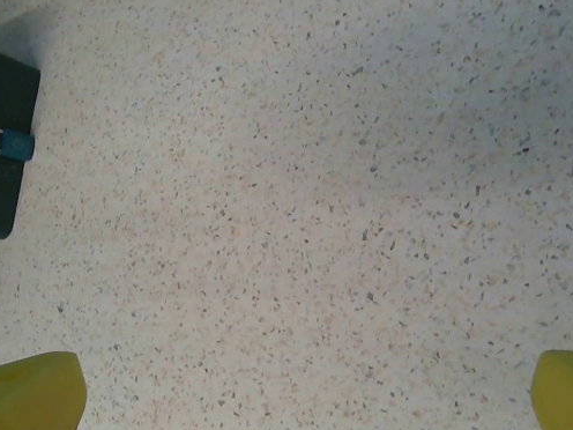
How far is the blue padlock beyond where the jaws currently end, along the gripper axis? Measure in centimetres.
The approach-axis offset between the TCP and the blue padlock is 31.3 centimeters.
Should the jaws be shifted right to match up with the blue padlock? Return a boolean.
False
